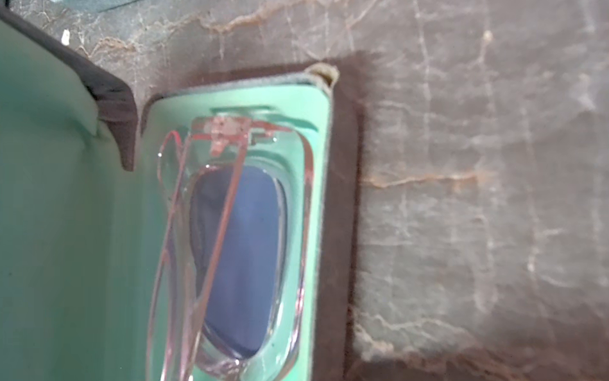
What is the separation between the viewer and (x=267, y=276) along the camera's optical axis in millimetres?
123

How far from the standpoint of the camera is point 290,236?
120mm

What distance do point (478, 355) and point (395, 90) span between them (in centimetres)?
6.0

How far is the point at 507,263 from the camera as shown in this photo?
0.296ft

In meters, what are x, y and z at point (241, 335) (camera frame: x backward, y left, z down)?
(-0.124, 0.018, 0.040)

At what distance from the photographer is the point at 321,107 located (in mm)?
110

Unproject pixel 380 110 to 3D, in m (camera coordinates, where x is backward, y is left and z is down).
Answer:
(-0.109, -0.019, -0.018)

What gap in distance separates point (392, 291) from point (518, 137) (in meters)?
0.042

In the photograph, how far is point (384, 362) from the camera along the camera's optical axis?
10.2cm

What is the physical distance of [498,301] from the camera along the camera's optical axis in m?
0.090

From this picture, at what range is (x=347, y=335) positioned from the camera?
0.108m

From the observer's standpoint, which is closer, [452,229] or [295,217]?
[452,229]

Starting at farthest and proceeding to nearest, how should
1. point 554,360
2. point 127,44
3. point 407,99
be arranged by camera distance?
point 127,44
point 407,99
point 554,360

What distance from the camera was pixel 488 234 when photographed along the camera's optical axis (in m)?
0.093

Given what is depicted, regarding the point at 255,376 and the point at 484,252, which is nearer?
the point at 484,252

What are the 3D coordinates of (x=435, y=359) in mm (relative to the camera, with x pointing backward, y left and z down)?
(-96, -30, 36)

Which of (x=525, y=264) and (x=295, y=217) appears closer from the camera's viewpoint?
(x=525, y=264)

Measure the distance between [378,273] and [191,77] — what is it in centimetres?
9.0

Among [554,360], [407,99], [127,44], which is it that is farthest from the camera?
[127,44]

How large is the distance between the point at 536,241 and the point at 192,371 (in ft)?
0.338

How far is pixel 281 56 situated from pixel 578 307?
95mm

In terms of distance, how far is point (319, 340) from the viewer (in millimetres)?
102
